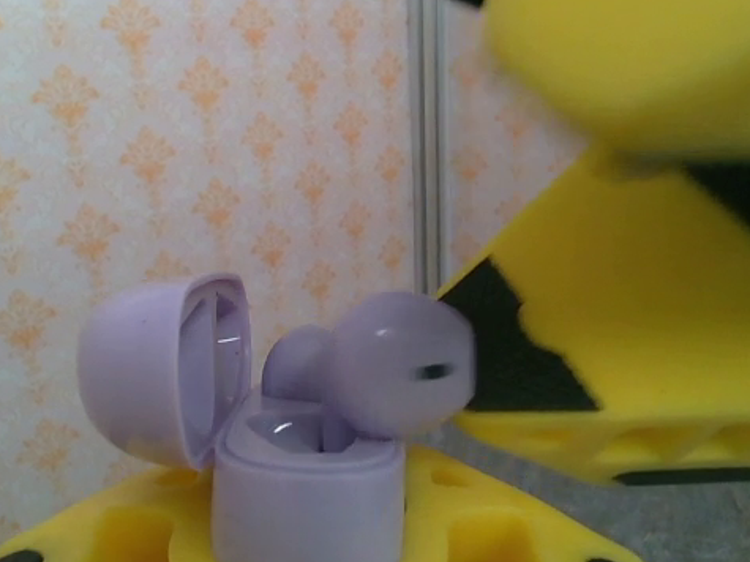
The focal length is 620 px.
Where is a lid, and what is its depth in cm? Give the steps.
Location: (165, 348)
Endpoints: (164, 283), (164, 463)
Size in pixels = 463 - 283 = 180 px
Real size ≈ 1.8 cm
Depth = focal length * real size / size in pixels = 620 * 1.8 / 180 = 6.2 cm
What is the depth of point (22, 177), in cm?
52.1
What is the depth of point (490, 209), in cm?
83.0
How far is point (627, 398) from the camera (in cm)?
6.8
